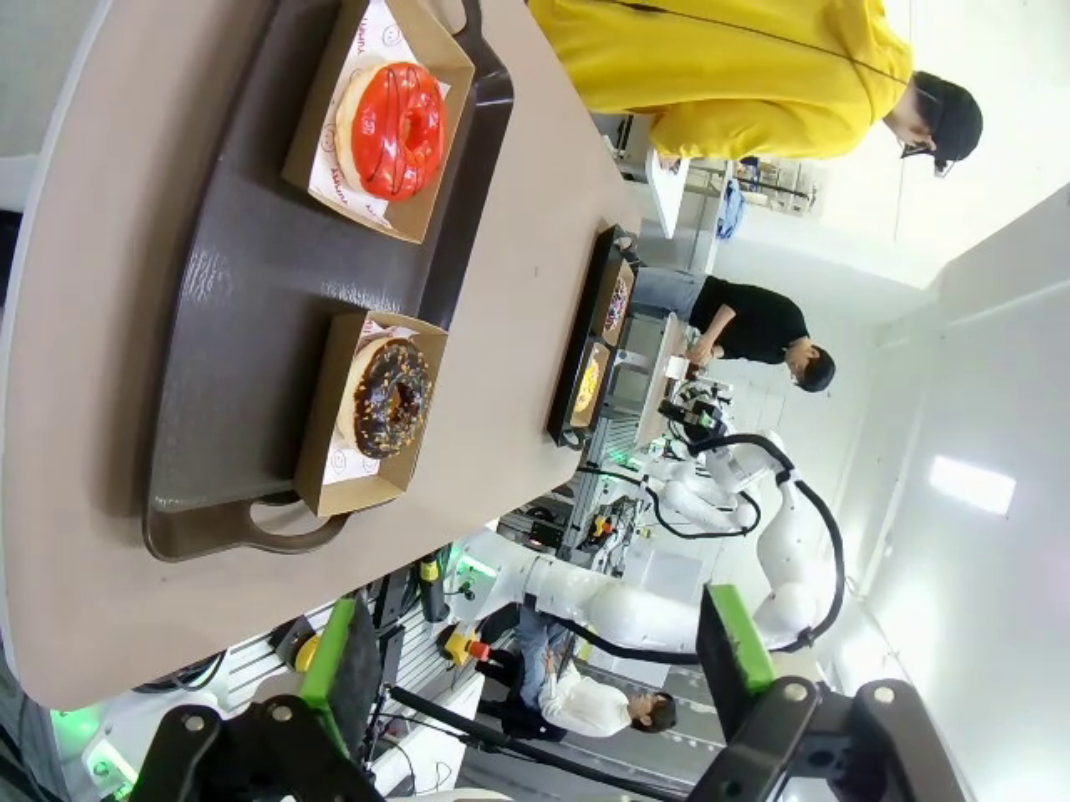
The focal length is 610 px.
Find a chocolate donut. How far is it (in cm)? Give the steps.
Location: (388, 388)
Opposite edges: (371, 457), (401, 339)
Size in pixels = sqrt((401 - 371)^2 + (457 - 339)^2) = 122 px
Actual size ≈ 9.0 cm
Depth = focal length * actual size / size in pixels = 610 * 9.0 / 122 = 45.0 cm
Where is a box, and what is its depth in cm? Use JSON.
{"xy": [310, 167], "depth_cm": 29.4}
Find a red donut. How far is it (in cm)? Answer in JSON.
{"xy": [392, 109], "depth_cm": 33.0}
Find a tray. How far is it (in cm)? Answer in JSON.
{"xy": [276, 263], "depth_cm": 33.3}
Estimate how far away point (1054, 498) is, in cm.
191.3
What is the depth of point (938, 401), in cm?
341.0
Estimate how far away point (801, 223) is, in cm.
418.9
